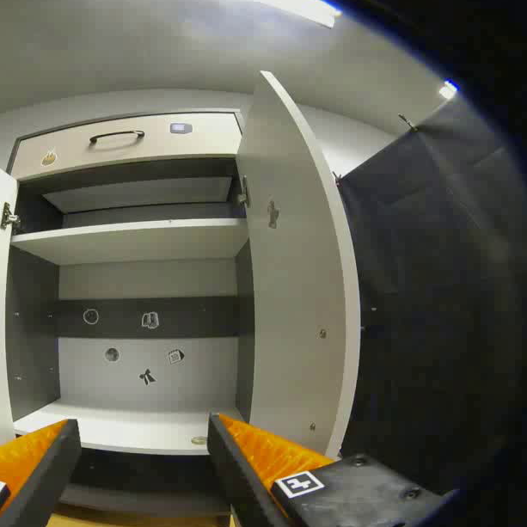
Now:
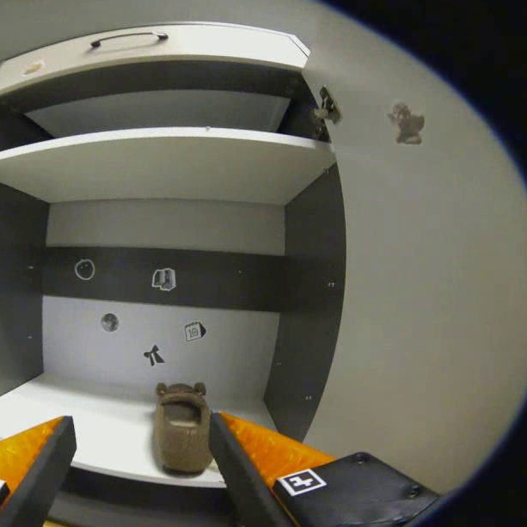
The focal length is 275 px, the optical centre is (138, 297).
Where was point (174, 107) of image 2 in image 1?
[149, 190]
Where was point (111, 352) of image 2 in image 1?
[114, 377]
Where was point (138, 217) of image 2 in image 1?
[128, 276]
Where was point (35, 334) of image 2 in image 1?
[54, 366]
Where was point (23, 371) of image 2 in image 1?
[47, 395]
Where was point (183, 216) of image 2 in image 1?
[160, 273]
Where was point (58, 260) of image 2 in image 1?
[69, 310]
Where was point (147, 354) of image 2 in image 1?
[142, 376]
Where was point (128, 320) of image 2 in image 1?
[125, 352]
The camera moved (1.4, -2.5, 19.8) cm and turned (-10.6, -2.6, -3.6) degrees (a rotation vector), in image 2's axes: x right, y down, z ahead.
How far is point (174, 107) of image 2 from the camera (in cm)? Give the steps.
In image 1: (149, 190)
Lens distortion: too large to triangulate
Depth ~ 38.5 cm
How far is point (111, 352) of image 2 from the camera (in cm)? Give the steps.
In image 1: (114, 377)
Lens distortion: too large to triangulate
Depth ~ 55.8 cm
